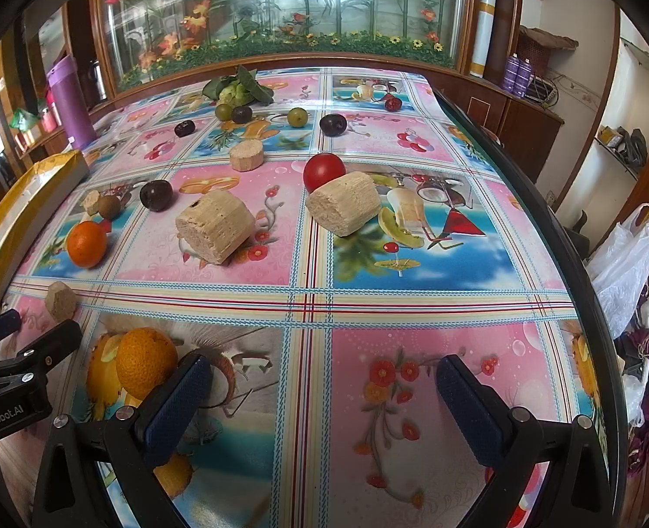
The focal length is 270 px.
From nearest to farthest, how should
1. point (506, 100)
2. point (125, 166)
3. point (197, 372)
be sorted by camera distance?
point (197, 372) → point (125, 166) → point (506, 100)

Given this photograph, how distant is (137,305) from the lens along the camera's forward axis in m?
0.13

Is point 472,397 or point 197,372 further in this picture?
point 197,372

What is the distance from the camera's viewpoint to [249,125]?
0.28 m

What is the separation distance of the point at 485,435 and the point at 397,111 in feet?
1.26

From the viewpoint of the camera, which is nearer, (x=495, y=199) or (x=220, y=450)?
(x=220, y=450)

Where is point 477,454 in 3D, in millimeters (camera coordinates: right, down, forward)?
(50, 61, 60)

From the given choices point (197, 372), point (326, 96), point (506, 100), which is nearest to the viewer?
point (197, 372)

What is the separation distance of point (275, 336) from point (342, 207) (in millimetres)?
76

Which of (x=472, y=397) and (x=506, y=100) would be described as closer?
(x=472, y=397)

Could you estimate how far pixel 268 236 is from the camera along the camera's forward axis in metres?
0.16

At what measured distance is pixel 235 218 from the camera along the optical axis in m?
0.14

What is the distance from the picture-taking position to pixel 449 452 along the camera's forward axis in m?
0.08

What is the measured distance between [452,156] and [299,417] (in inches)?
10.56

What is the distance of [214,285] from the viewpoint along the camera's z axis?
0.14 meters

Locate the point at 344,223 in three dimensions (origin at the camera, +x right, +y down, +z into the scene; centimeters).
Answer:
(1.1, -2.2, 14.7)

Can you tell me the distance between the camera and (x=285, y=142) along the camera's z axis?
24.6 centimetres

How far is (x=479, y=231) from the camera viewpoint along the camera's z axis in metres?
0.17

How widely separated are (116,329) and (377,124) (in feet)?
1.06

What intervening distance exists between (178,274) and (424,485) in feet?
0.55

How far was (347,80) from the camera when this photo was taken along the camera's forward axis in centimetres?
37.9

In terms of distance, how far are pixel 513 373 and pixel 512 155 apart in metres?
1.40

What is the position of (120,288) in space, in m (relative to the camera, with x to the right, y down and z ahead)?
(-0.131, 0.014, 0.135)
